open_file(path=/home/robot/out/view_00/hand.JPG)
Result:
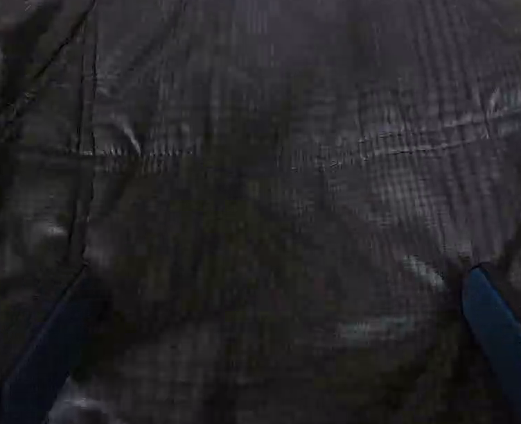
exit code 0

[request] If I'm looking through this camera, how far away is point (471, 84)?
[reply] 11.9 cm
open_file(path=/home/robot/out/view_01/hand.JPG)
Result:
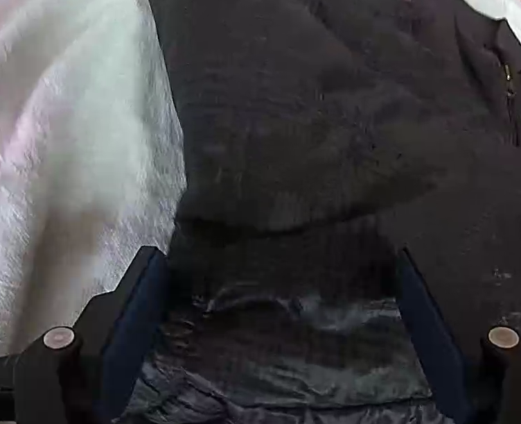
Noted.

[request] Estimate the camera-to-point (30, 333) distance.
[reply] 12.4 cm
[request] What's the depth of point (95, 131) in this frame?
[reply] 15.8 cm
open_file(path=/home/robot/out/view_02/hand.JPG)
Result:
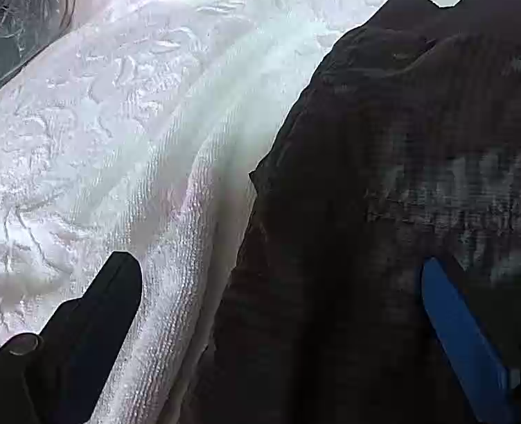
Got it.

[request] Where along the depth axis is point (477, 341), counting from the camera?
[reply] 7.8 cm
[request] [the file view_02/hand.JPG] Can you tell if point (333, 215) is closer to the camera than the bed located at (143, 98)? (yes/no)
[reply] Yes
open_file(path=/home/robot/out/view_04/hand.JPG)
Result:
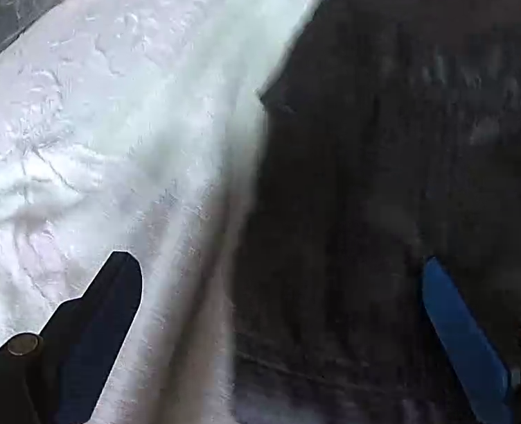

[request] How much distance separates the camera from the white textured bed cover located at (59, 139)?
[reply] 27.0 cm
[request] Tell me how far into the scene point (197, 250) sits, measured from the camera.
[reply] 19.0 cm
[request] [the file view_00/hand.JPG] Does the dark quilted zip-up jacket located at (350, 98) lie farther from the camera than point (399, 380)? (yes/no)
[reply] Yes
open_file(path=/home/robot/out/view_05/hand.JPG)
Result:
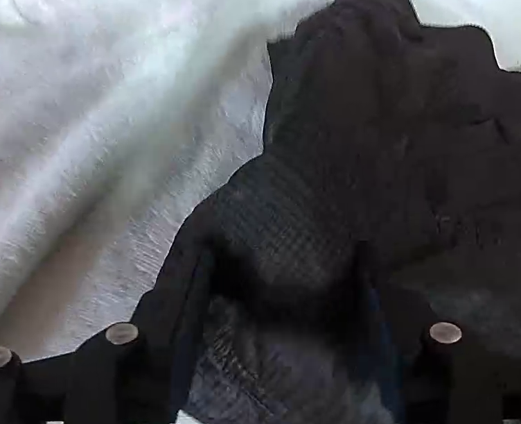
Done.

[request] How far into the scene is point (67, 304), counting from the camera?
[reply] 15.5 cm
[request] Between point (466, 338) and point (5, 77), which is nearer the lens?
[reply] Point (466, 338)
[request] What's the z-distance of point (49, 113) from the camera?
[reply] 17.1 cm
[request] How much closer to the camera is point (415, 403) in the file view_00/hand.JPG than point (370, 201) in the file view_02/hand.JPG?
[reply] 3.8 cm
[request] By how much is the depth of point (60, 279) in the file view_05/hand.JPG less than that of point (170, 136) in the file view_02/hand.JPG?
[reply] 8.4 cm
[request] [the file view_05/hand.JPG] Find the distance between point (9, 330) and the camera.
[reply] 14.2 cm
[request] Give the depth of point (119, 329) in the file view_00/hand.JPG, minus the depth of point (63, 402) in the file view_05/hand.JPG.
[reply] 4.0 cm
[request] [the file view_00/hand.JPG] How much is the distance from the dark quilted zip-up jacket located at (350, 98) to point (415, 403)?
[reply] 9.1 cm
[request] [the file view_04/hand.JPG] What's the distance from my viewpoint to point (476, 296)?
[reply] 8.8 cm
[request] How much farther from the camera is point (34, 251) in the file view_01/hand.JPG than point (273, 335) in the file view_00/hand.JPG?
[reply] 2.3 cm
